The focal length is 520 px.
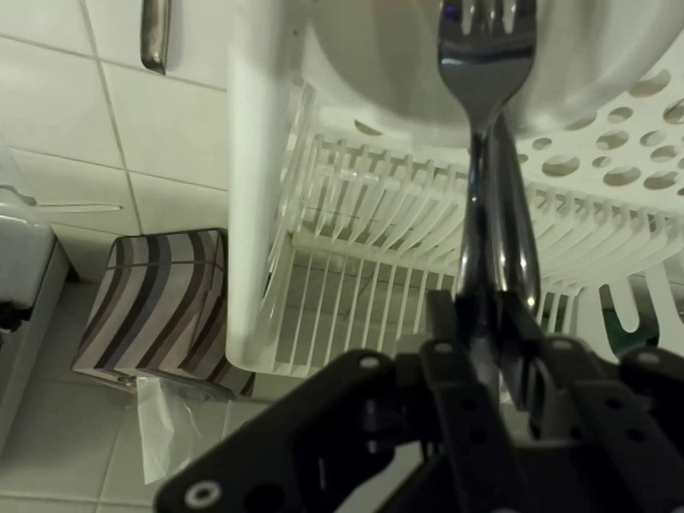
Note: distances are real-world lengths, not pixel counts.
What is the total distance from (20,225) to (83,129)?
196 mm

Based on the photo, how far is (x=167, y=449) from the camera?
0.452 m

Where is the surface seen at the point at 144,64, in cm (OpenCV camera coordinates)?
(-11.6, -11.3, 31.8)

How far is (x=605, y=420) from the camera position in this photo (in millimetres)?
89

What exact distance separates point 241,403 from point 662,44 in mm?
489

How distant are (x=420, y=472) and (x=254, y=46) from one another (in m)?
0.125

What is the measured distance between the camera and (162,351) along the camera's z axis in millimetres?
439

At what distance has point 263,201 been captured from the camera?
9.15 inches

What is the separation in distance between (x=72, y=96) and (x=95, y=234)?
19.8cm

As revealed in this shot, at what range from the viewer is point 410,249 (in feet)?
1.475

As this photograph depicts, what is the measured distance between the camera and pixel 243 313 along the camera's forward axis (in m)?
0.355

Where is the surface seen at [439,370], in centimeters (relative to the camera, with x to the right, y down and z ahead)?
(2.2, 2.6, 11.5)

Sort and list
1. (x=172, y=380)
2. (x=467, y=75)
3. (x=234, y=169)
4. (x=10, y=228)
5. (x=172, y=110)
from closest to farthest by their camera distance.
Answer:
(x=467, y=75)
(x=234, y=169)
(x=172, y=110)
(x=172, y=380)
(x=10, y=228)

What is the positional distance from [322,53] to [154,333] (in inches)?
13.60

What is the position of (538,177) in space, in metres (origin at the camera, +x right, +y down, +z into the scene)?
(0.136, -0.055, 0.353)

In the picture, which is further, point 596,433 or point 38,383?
point 38,383

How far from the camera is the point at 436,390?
0.101 m

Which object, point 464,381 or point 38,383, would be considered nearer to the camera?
point 464,381

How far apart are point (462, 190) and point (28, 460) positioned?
1.626ft

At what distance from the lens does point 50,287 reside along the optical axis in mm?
560

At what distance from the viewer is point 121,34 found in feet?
1.006

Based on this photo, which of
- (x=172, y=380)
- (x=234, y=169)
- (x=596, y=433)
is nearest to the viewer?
(x=596, y=433)

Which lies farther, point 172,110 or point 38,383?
point 38,383
